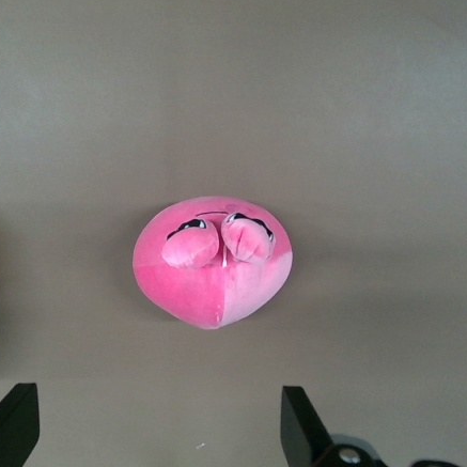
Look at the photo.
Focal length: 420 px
In the wrist image, what vertical offset does the toy at (x=212, y=258) have from the end effector's pointing axis? Use m. A rough figure will do. Use signs: + is down. Answer: -0.02
How far ahead along the tool axis is the toy at (x=212, y=258) from the TCP? Use m. A rough figure will do. Answer: 0.24
Looking at the image, how far left or right of the fingertips is the toy at (x=212, y=258)? Use m. A rough figure will do. Positive means right. Answer: 0.03
